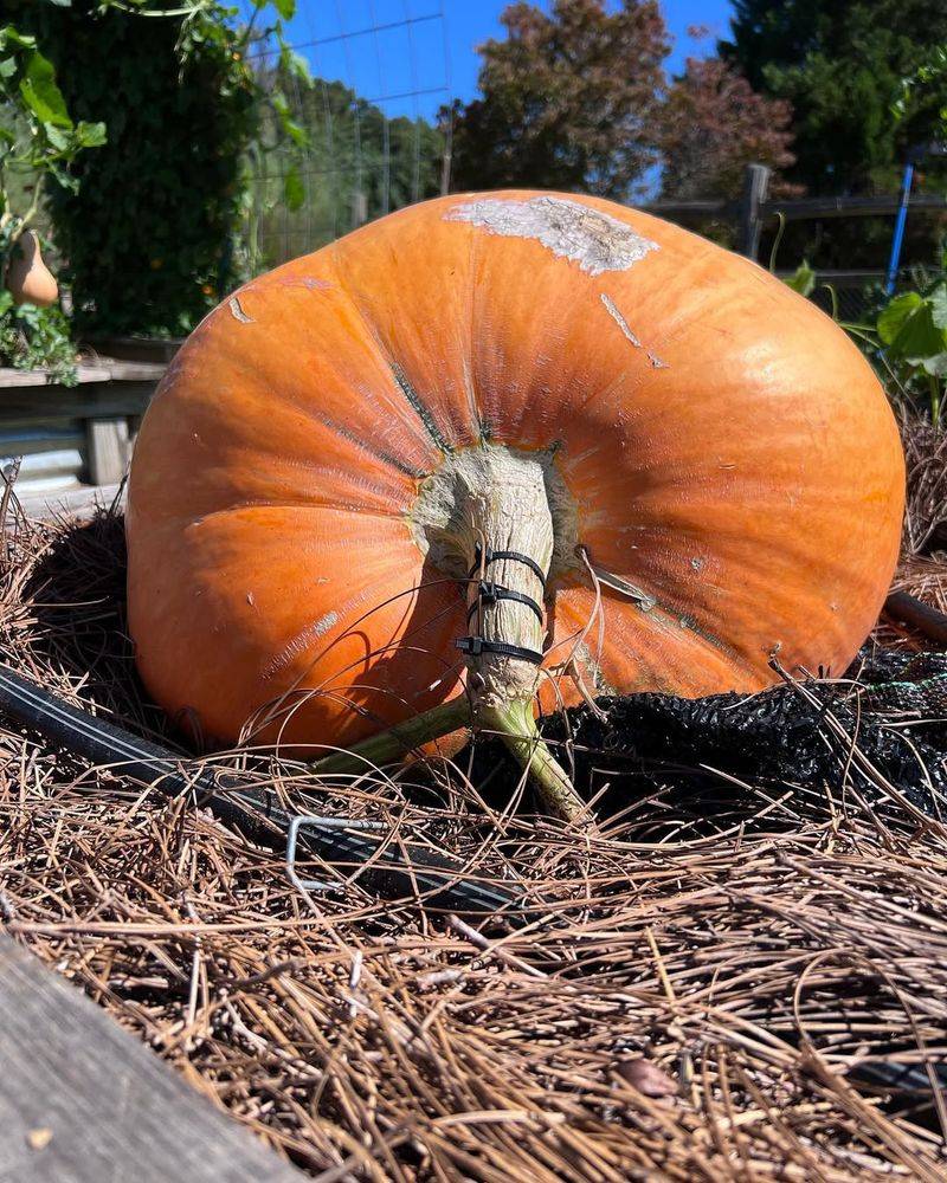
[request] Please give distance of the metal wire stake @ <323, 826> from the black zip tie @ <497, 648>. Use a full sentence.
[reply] The actual distance between the metal wire stake @ <323, 826> and the black zip tie @ <497, 648> is close to 128 mm.
